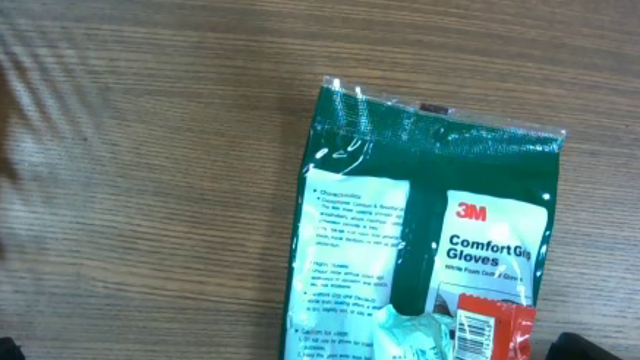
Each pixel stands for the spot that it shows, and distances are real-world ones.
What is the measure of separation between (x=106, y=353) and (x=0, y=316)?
5.3cm

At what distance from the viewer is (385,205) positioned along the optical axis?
0.770ft

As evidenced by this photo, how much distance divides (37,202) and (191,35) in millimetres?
113

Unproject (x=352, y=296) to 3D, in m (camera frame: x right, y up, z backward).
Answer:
(0.016, -0.057, -0.231)

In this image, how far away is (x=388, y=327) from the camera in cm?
21.2

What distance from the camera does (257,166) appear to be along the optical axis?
0.244m

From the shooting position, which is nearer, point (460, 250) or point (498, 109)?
point (460, 250)

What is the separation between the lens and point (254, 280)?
0.239 m

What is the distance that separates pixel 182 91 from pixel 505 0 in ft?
0.610

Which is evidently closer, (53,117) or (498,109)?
(53,117)

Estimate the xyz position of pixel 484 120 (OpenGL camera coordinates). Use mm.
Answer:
(90, 32, -267)

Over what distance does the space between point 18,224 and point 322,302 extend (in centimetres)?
15.3

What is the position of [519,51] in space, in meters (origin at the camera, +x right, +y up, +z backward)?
(0.111, 0.071, -0.272)

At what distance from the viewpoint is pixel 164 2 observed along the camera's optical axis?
0.798ft

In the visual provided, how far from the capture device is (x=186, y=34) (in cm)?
24.4

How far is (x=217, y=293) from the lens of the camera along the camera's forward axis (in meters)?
0.235

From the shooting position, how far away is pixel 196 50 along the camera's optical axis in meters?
0.244

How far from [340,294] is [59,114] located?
16.5 centimetres

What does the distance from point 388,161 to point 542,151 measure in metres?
0.086

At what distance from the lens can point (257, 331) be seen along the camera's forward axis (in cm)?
23.7

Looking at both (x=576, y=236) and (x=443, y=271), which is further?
(x=576, y=236)
